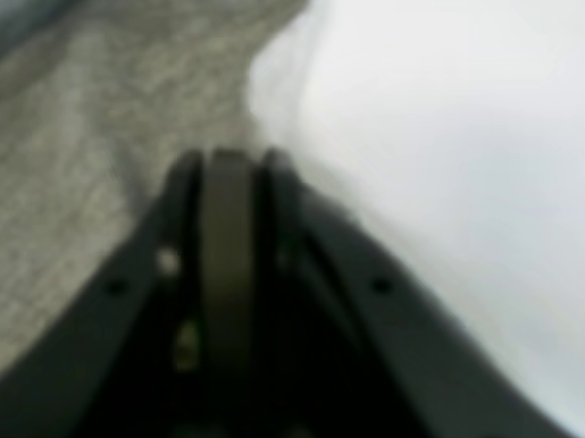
* **distance the spot at pixel (14, 62) to the spot at pixel (367, 186) (mm):** 89
* **distance the spot at pixel (2, 169) to the spot at pixel (451, 139) (mm):** 100
* **distance from camera to the spot at pixel (531, 7) (mm):** 129
* **the spot at pixel (14, 62) camera range (mm):** 146
* **estimated depth of the spot at pixel (451, 139) (mm):** 129
* **distance the spot at pixel (531, 7) to the spot at pixel (384, 224) (mm):** 52
* **the spot at pixel (367, 186) depth from viewpoint (mm):** 132
